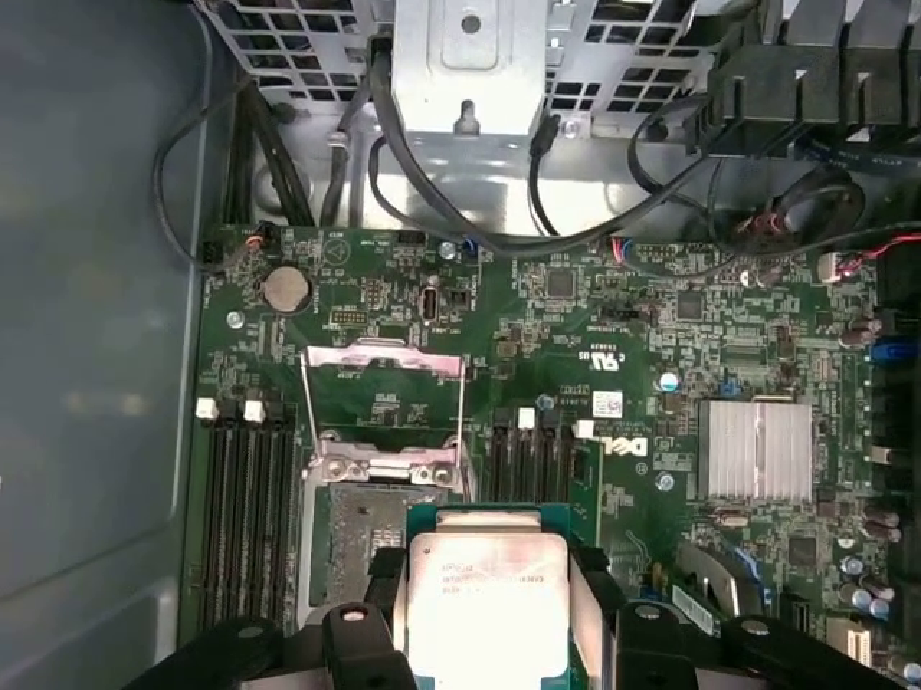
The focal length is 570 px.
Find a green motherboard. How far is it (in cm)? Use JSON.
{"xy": [599, 365], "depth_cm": 25.4}
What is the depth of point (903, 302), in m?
0.240
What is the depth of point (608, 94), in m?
0.252
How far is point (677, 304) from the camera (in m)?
0.255
